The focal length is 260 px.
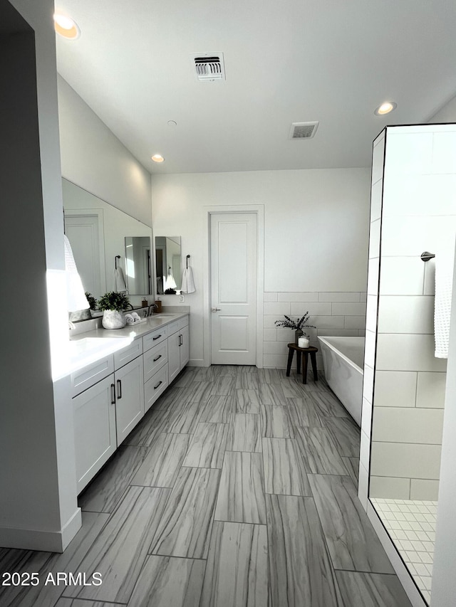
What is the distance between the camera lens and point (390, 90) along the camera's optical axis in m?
2.08

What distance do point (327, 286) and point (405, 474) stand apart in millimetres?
2596

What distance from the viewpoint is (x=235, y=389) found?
121 inches

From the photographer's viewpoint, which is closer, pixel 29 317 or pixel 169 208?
pixel 29 317

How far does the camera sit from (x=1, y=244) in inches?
43.5

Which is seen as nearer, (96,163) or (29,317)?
(29,317)

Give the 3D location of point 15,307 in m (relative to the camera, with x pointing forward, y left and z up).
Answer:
(1.13, 0.93, -0.02)

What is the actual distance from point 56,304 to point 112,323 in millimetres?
1241

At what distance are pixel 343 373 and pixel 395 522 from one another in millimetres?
1275

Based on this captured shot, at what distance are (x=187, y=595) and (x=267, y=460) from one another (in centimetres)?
92

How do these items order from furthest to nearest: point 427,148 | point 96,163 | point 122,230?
point 122,230
point 96,163
point 427,148

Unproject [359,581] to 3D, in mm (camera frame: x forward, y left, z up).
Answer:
(1078, -551, -1169)

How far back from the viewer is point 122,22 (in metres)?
1.51

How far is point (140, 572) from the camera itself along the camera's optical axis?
3.63 ft

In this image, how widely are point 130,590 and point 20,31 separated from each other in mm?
2304

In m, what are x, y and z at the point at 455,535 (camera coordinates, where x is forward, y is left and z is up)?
(0.65, -0.57, -0.58)

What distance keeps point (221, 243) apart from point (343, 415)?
2.71 metres

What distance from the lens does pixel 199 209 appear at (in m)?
3.75

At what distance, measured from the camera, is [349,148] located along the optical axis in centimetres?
303

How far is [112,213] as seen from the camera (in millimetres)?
2682

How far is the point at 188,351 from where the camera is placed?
382 centimetres

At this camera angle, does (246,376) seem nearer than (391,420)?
No

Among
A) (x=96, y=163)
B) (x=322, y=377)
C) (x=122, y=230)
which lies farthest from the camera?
(x=322, y=377)
